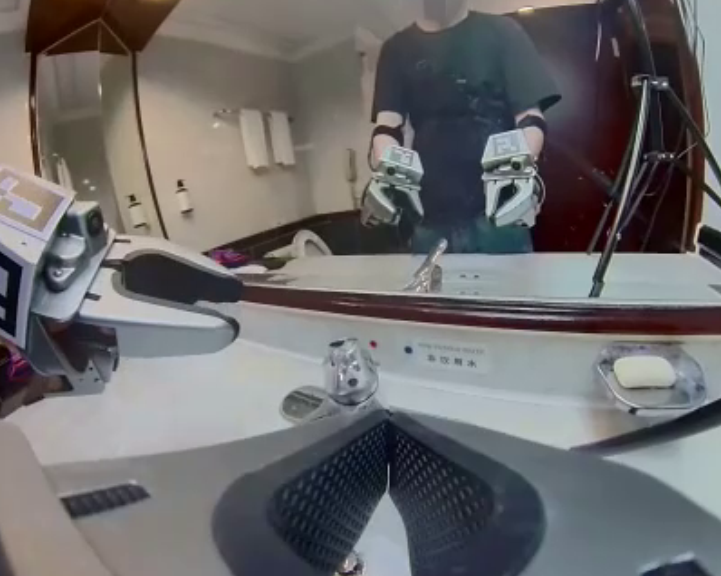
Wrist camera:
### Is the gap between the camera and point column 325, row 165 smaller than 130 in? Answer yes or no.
Yes

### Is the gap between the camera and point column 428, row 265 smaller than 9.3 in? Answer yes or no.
No

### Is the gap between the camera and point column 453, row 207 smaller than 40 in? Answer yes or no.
Yes

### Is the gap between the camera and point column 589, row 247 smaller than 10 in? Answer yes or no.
No

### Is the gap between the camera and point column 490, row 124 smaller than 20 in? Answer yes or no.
No

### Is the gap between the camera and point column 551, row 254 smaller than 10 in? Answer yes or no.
No

